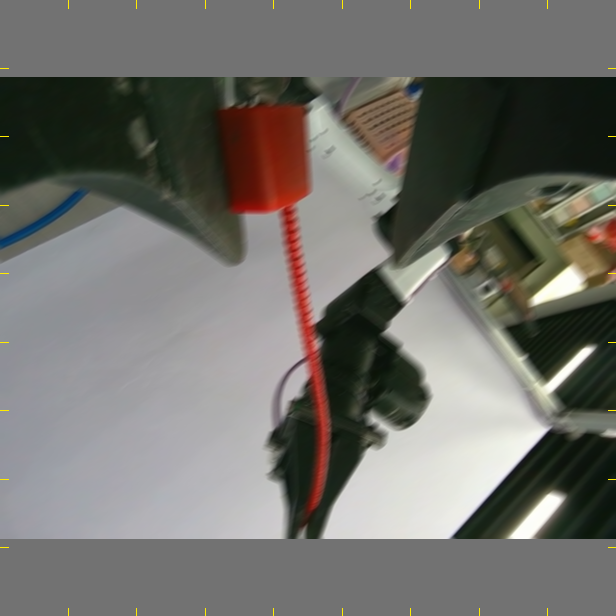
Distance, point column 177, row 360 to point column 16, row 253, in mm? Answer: 339 mm
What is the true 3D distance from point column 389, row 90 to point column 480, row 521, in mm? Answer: 2661 mm
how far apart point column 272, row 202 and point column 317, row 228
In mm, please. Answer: 802 mm
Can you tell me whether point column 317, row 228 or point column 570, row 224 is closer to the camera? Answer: point column 317, row 228
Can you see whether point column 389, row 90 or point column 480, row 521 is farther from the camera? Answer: point column 480, row 521
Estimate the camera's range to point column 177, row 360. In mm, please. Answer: 739 mm
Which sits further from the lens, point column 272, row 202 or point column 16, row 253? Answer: point column 16, row 253
